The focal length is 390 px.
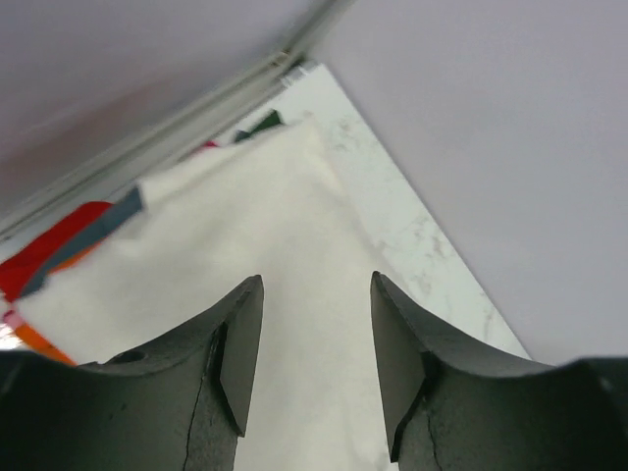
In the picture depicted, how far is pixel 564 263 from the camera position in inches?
20.50

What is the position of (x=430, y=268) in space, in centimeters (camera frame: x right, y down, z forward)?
(16.6, 4.7, 57.8)

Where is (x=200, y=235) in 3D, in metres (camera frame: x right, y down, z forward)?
(-0.075, -0.001, 0.243)

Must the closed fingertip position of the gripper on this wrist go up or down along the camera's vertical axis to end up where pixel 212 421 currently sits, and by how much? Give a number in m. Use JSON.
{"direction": "down", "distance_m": 0.020}

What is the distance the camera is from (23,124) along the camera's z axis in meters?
0.233

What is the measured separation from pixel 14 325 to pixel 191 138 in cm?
25.1

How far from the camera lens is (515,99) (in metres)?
0.419

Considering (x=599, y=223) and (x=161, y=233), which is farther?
(x=599, y=223)

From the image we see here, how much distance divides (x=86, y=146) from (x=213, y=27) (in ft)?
0.512

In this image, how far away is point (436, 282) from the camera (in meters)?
0.580

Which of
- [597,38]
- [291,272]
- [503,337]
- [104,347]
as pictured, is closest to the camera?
[104,347]

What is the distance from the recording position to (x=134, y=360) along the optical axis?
6.9cm

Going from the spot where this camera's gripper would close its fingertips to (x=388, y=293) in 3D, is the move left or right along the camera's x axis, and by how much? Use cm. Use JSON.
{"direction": "right", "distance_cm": 2.3}

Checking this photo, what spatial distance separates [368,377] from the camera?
30.2cm

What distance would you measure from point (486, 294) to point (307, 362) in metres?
0.470

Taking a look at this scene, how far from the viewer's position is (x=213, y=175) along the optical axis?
0.253 metres

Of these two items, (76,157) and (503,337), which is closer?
(76,157)

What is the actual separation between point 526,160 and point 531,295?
0.243 metres

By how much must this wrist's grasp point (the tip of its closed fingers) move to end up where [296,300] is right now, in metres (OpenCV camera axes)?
(-0.015, 0.028, 0.133)

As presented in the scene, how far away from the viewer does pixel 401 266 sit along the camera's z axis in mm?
546

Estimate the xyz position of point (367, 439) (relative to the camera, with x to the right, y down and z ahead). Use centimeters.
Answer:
(3.5, 15.1, 28.5)

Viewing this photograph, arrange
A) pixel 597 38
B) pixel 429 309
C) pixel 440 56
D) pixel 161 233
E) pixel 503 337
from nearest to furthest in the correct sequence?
pixel 161 233
pixel 597 38
pixel 440 56
pixel 429 309
pixel 503 337

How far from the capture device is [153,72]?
303 millimetres

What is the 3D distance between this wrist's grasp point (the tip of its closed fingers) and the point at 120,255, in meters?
0.120

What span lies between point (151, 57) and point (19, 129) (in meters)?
0.099

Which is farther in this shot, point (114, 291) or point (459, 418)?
point (114, 291)

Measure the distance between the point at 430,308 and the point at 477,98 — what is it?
291 mm
